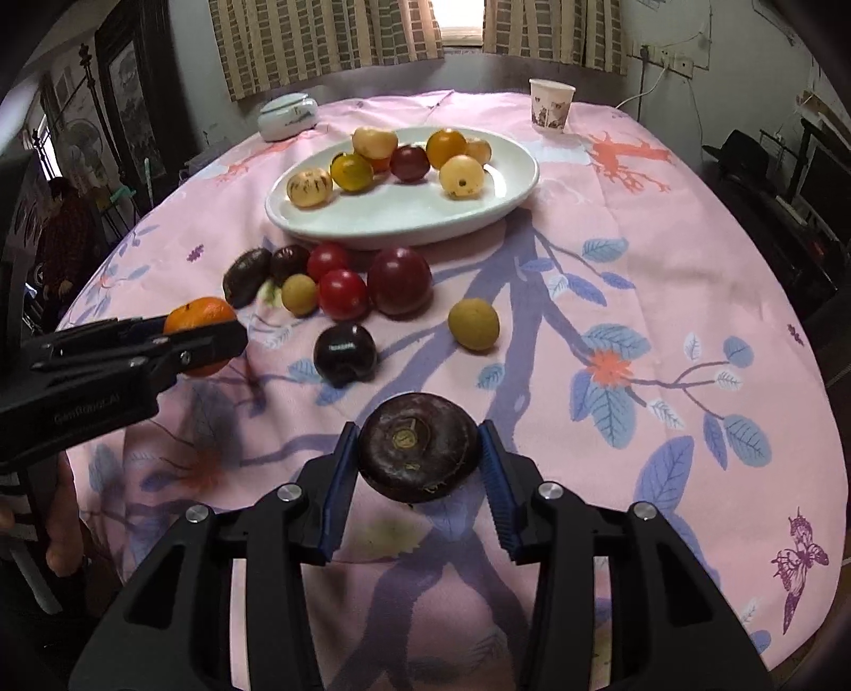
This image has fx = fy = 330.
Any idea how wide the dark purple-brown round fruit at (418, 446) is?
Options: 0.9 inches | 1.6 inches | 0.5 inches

1.6 inches

